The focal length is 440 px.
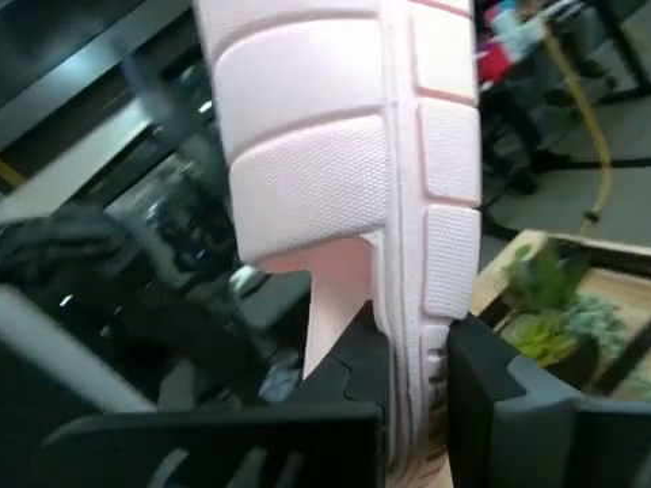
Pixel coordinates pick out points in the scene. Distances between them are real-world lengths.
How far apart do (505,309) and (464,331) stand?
0.524 metres

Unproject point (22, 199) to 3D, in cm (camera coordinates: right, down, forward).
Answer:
(-195.6, -28.7, 306.4)

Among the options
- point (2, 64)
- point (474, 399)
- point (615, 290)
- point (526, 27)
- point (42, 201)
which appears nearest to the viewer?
point (474, 399)

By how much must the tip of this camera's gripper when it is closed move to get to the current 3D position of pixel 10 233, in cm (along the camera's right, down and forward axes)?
(-26.8, -2.7, 26.3)

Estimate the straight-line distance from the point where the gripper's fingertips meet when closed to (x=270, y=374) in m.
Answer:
0.408

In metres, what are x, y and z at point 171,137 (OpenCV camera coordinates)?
(-1.074, -0.752, 3.231)

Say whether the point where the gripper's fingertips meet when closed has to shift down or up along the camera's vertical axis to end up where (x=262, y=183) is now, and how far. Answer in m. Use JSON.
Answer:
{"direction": "up", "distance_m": 0.031}

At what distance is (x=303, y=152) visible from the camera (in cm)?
8.9

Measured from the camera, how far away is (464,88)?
8.8 centimetres

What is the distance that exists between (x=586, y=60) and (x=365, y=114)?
404.1cm

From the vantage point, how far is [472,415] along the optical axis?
2.78 inches

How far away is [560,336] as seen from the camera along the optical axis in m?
0.382

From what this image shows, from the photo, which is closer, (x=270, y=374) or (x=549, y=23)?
(x=270, y=374)

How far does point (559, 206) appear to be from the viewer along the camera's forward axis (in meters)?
2.401

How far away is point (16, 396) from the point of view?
2766mm

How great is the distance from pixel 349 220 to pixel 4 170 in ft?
11.662

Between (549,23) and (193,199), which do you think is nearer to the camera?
(549,23)

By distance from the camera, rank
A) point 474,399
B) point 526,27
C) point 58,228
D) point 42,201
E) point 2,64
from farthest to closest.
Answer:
point 42,201
point 2,64
point 526,27
point 58,228
point 474,399

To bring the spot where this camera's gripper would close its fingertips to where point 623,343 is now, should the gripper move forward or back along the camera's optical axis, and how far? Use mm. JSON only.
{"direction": "forward", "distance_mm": 288}

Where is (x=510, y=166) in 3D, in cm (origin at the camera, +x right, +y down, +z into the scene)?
(128.2, -54.0, 292.2)

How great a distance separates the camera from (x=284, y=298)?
2.766 feet

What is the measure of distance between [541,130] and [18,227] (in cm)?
346.9

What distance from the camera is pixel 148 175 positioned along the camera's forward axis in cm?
323.7

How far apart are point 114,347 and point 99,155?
1374mm

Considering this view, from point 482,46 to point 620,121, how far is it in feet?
3.963

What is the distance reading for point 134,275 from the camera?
41.6cm

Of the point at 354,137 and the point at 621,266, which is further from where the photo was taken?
the point at 621,266
